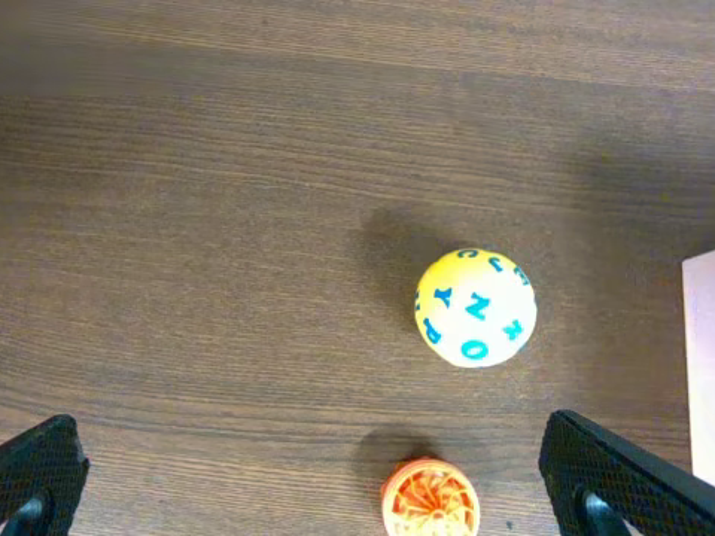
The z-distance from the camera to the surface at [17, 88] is 32.6 centimeters.
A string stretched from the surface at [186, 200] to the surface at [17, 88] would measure 15.5 centimeters.
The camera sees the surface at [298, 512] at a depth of 27.8 centimeters.
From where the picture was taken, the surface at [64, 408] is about 27.9 centimeters away.
